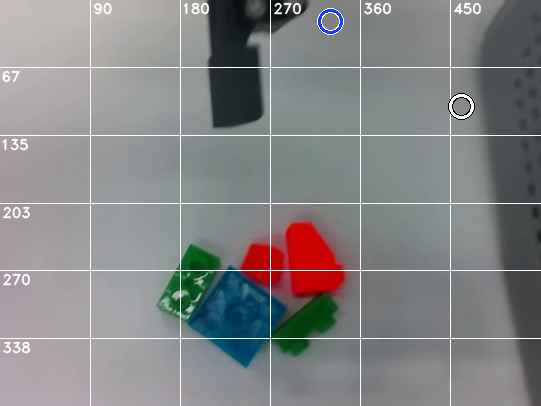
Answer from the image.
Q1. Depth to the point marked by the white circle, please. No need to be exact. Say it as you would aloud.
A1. Two hundred seventy-five millimetres.

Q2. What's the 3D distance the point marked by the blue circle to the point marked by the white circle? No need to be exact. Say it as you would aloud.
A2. Eighty-four millimetres.

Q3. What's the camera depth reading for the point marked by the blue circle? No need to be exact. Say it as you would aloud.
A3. Two hundred eighty-two millimetres.

